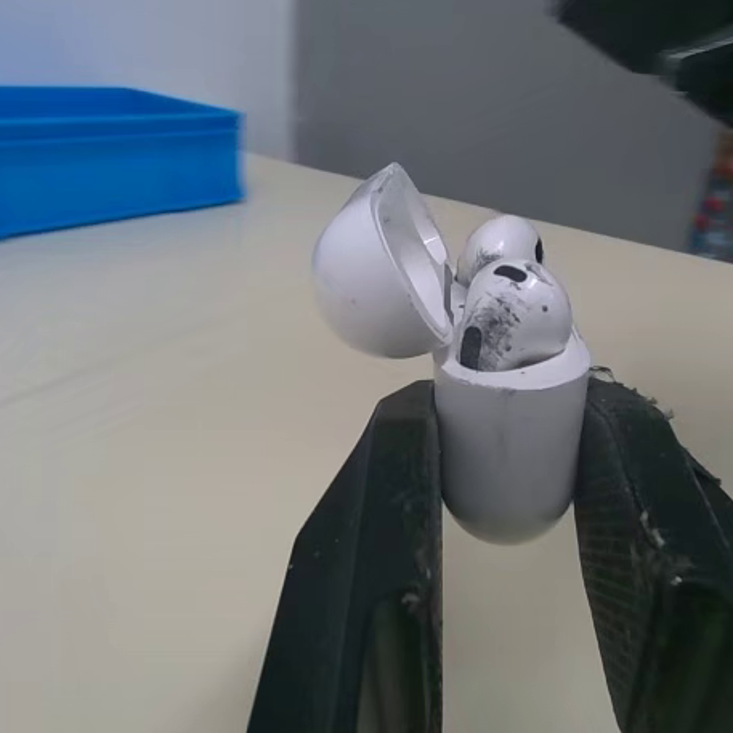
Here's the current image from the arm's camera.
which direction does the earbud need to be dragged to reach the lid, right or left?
left
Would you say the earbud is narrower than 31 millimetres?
yep
